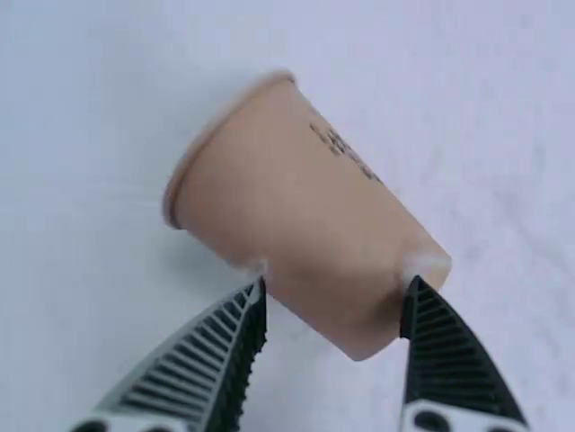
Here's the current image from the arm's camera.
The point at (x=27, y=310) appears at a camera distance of 23 cm.
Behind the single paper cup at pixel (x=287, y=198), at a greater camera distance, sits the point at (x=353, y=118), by 5 cm.
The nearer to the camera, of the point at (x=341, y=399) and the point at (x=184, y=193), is the point at (x=184, y=193).
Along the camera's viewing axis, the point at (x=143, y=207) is 21 cm out.
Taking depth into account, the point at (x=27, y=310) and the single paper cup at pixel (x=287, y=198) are 19 cm apart.
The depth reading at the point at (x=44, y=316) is 22 cm.
